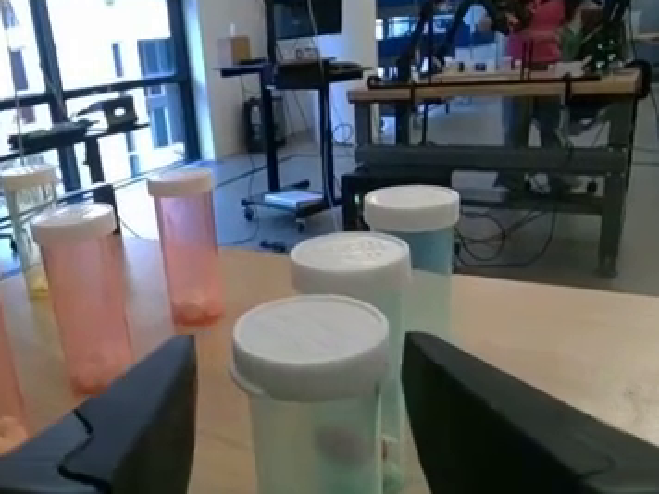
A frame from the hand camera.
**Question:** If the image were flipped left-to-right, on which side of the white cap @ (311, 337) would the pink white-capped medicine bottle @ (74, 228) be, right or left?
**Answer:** Right.

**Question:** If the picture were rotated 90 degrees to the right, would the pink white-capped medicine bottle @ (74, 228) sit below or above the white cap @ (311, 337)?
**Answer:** Above.

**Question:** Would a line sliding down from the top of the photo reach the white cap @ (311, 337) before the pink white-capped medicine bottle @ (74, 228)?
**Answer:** No.

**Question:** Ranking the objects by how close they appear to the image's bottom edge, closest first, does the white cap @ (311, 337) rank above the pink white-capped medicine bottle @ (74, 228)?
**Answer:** Yes.

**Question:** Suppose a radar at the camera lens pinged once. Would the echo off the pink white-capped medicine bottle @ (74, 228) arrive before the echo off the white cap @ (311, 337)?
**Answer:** No.

